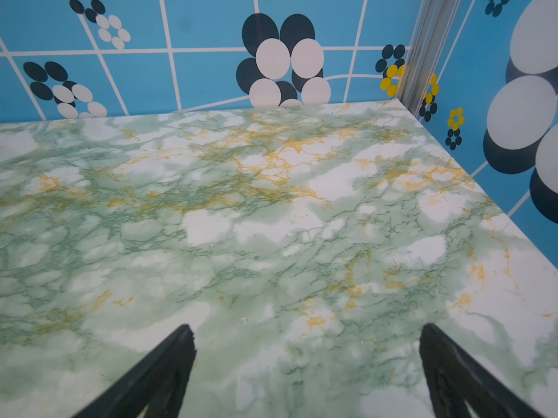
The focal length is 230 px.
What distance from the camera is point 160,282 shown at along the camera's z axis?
19.5cm

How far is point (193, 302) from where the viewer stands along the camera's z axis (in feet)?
0.601

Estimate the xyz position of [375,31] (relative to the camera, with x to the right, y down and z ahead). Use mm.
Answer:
(152, -261, 347)

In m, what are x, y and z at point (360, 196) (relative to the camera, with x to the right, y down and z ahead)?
(0.089, -0.013, 0.245)

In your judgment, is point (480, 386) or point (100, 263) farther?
point (100, 263)

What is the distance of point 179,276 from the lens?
0.198 m

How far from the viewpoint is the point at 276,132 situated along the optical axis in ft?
1.084

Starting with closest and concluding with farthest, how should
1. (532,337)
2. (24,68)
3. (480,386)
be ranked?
(480,386) → (532,337) → (24,68)

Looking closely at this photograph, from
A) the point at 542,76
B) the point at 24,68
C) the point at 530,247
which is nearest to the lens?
the point at 530,247

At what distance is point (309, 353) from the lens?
156 mm

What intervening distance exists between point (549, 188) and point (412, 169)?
0.138 m

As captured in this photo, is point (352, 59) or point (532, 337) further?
point (352, 59)

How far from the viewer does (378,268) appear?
190mm

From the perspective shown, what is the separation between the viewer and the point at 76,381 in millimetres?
158

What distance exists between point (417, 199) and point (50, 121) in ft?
1.615

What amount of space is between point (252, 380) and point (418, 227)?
184 millimetres

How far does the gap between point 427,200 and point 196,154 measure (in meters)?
0.274

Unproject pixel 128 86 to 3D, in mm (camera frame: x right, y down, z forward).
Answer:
(-234, -181, 387)

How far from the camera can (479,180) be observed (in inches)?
11.90

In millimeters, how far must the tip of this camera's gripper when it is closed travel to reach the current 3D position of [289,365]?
74

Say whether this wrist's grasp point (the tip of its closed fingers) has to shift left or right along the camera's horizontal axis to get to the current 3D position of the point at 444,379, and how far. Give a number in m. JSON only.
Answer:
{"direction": "right", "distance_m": 0.048}

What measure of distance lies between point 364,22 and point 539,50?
218 mm

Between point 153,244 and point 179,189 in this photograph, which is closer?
point 153,244

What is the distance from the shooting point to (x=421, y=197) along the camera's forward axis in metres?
0.240

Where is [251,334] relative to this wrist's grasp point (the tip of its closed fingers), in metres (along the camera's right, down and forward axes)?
(-0.026, 0.033, 0.071)

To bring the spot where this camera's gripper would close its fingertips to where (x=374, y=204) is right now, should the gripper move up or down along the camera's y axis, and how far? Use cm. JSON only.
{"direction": "up", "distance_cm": 5.3}

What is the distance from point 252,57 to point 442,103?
31.0cm
